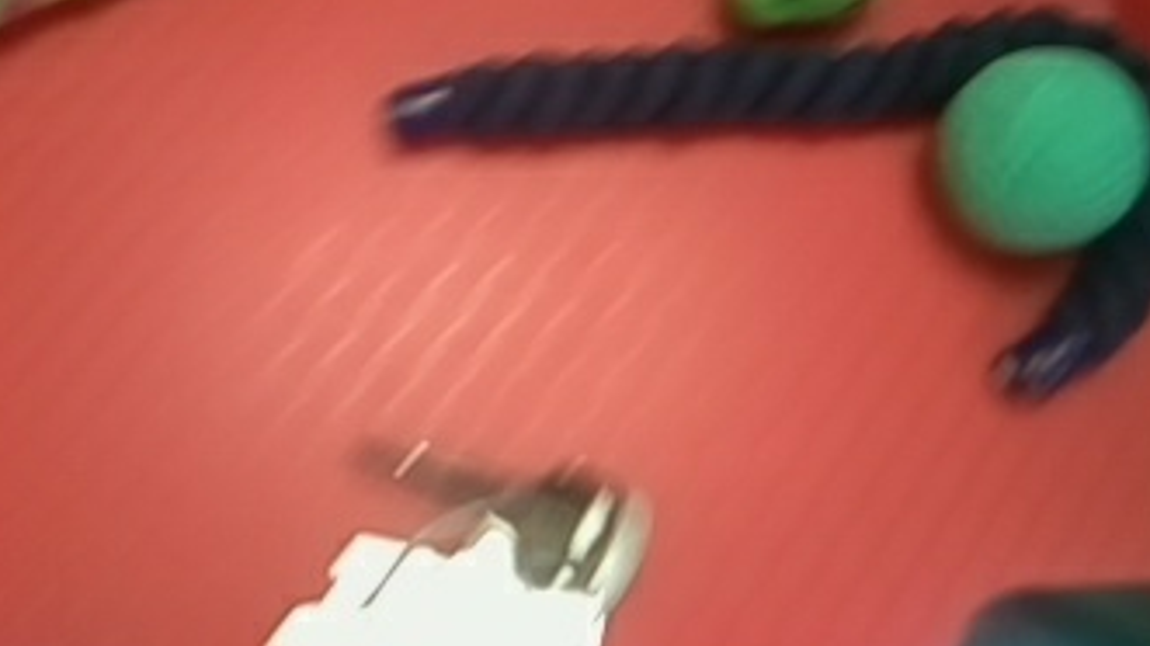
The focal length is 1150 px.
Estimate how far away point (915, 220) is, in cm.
25.4
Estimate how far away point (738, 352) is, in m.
0.246
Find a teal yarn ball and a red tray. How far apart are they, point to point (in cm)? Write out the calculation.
Teal yarn ball: at (1047, 137), depth ≈ 22.2 cm
Red tray: at (158, 276), depth ≈ 24.1 cm
Gap in the image plane ≈ 18.2 cm
Depth gap = 24.1 - 22.2 = 1.9 cm
Distance = √(gap in the image plane² + depth gap²) = √(18.2² + 1.9²) = 18.3 cm
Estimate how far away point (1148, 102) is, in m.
0.240
